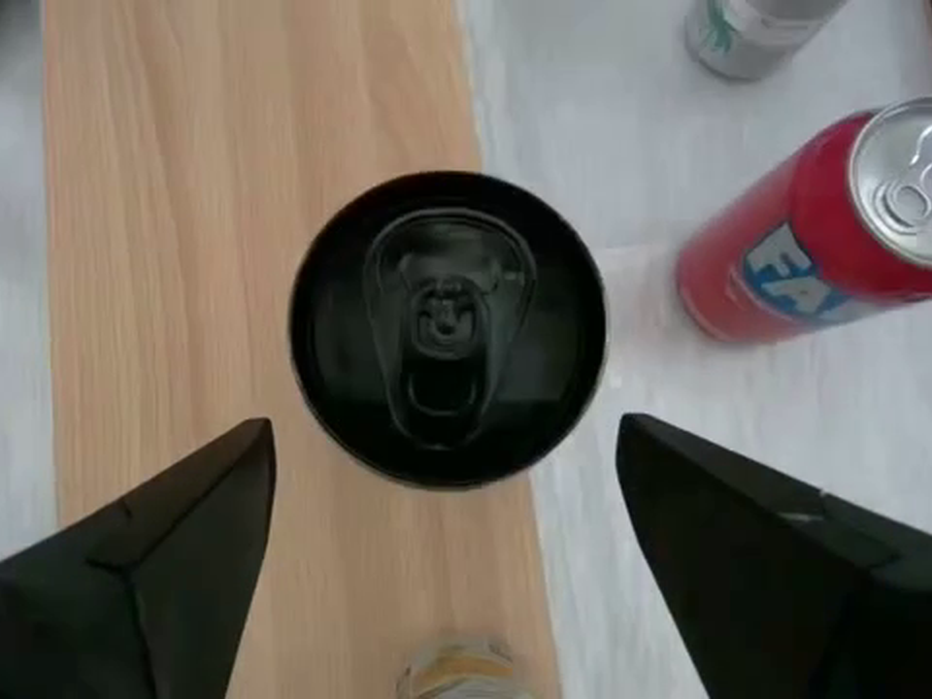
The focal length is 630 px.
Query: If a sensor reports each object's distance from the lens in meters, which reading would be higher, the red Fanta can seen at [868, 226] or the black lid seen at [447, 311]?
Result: The red Fanta can
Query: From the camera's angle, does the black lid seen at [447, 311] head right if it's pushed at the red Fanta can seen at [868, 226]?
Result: Yes
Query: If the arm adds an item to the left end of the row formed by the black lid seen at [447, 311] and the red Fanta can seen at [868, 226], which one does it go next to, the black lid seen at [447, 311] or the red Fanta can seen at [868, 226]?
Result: The black lid
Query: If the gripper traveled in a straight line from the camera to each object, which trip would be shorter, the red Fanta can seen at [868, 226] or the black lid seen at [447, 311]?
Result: The black lid
